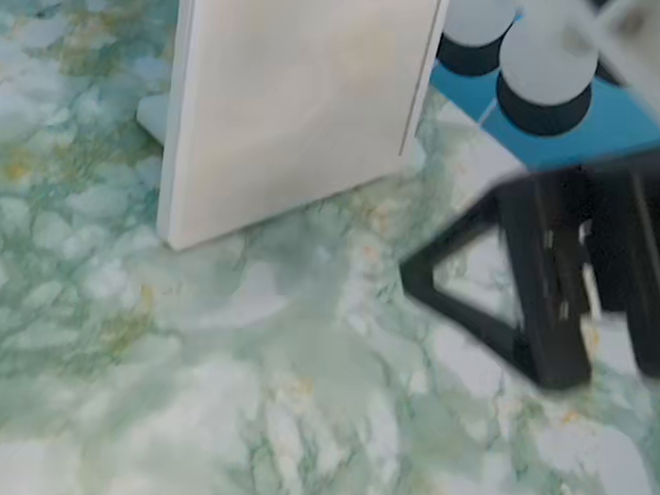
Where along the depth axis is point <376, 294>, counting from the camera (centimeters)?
45.3 cm.

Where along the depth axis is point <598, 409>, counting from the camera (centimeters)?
48.7 cm.

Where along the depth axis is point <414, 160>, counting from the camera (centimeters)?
56.9 cm.

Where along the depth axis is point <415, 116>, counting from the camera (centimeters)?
52.6 cm.

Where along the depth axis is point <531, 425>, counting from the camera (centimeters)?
44.9 cm.

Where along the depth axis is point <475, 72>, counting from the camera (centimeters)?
70.2 cm.

